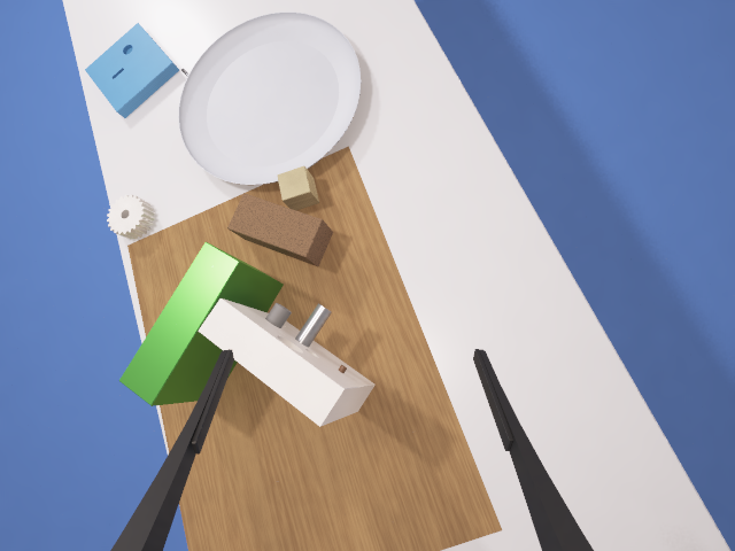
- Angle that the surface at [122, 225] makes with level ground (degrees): 0°
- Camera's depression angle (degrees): 73°
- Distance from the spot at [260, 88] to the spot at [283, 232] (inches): 10.1 inches
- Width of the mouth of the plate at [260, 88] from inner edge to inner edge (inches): 10.8 inches
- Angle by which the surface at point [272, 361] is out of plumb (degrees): 90°
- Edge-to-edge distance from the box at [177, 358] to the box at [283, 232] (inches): 1.2 inches
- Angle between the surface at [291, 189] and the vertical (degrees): 89°
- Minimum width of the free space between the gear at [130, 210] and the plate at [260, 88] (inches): 3.7 inches
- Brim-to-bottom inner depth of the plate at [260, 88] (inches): 0.7 inches
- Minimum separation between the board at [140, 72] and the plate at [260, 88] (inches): 1.7 inches
